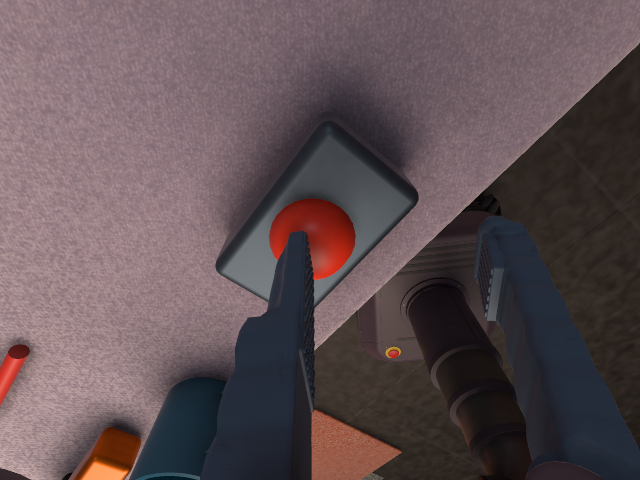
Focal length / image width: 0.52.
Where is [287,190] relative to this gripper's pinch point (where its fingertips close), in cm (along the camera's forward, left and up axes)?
(0.4, 1.5, 4.0)

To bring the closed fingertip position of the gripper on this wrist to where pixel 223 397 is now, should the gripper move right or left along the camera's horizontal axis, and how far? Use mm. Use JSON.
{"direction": "left", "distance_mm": 23}

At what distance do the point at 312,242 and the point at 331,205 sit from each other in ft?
0.088

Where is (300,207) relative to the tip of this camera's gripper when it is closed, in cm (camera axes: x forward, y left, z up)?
(0.2, 0.7, 2.9)

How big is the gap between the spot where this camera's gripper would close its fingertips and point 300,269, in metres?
0.045

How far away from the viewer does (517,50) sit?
21.9cm

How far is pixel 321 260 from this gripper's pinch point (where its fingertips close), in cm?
0.7

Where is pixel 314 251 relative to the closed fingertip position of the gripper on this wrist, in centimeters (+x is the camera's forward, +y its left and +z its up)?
(-0.2, -0.2, 0.3)

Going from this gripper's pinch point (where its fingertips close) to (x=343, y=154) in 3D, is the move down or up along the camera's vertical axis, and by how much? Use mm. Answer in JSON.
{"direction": "up", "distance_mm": 59}

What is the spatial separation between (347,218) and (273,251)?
5.1 centimetres

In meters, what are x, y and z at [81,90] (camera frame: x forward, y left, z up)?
(0.224, 0.156, 0.098)

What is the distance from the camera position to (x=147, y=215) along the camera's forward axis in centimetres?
26.7

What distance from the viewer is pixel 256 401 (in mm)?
97

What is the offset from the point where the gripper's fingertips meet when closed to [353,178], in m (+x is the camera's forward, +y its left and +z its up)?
(0.002, -0.025, 0.047)

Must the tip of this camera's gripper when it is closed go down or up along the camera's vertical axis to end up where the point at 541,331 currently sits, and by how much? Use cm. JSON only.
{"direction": "down", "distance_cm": 2.0}

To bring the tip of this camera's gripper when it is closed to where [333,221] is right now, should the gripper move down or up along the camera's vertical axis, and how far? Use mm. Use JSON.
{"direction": "up", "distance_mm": 21}

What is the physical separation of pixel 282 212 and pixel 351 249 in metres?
0.049

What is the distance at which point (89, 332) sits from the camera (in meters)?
0.323

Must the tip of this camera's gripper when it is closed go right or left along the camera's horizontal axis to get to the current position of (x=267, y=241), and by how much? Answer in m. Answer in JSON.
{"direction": "left", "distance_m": 0.029}

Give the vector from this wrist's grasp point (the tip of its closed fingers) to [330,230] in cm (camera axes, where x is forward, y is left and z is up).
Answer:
(-0.3, -1.1, 1.5)
